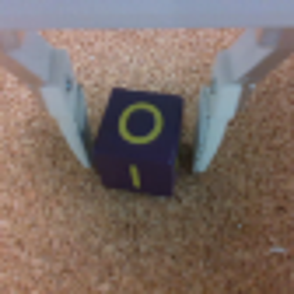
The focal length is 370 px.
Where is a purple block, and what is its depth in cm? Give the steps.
Pixel: (134, 148)
Endpoints: (100, 136), (176, 146)
Size in pixels = sqrt((176 - 100)^2 + (146 - 136)^2) = 77 px
Real size ≈ 3.6 cm
Distance from the camera = focal length * real size / size in pixels = 370 * 3.6 / 77 = 17.3 cm
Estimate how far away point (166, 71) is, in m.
0.22
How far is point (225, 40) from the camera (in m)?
0.23
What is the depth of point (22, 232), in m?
0.17
